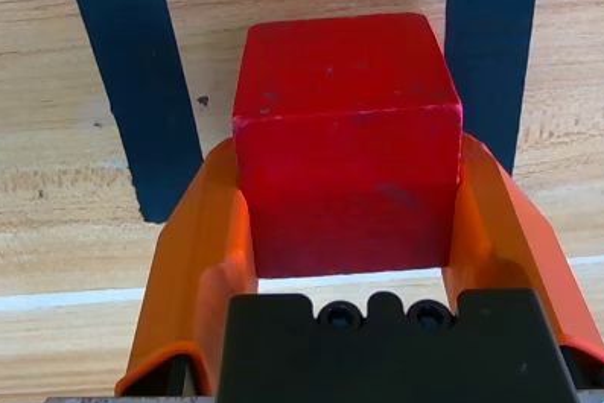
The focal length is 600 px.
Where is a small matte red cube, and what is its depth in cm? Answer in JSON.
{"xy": [347, 105], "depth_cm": 10.8}
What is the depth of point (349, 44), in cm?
12.3
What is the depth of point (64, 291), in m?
0.185
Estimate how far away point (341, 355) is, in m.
0.072
